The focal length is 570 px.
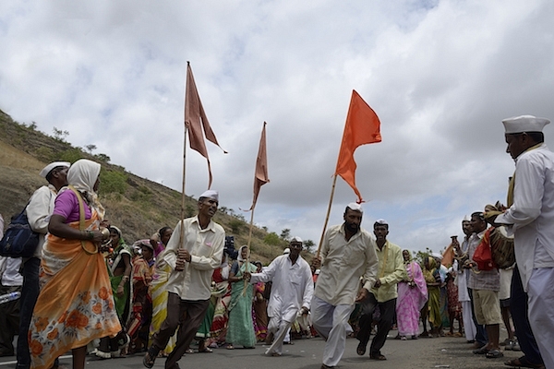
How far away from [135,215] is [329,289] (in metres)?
35.5

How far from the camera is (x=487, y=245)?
7.79m

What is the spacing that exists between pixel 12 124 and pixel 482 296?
66590 mm

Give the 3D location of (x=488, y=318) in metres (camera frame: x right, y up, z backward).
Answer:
(3.03, -1.92, -8.12)

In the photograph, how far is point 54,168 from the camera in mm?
6234

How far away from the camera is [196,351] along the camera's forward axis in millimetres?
10203

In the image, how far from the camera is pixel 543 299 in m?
4.35

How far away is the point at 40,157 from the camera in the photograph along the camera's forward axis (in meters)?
53.2

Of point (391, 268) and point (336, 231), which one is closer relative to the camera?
point (336, 231)

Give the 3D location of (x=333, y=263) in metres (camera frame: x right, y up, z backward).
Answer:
(0.77, -1.07, -7.68)

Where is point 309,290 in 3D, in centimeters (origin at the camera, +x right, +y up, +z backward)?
(62, -201, -1081)

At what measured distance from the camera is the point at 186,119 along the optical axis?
798 cm

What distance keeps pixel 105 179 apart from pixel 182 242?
46234mm

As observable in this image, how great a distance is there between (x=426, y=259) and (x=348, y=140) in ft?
25.6

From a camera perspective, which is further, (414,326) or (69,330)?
(414,326)

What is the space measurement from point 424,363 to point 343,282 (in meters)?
1.66

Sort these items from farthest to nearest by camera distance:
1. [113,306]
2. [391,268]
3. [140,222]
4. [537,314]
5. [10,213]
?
[140,222] > [10,213] > [391,268] > [113,306] > [537,314]

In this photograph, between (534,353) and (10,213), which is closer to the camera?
(534,353)

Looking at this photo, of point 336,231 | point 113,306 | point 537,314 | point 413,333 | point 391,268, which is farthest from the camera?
point 413,333

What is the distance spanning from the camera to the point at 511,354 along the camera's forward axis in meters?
8.55

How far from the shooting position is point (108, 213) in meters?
38.6

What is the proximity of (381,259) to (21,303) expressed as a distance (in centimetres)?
577

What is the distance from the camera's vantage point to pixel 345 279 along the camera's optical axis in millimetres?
7512
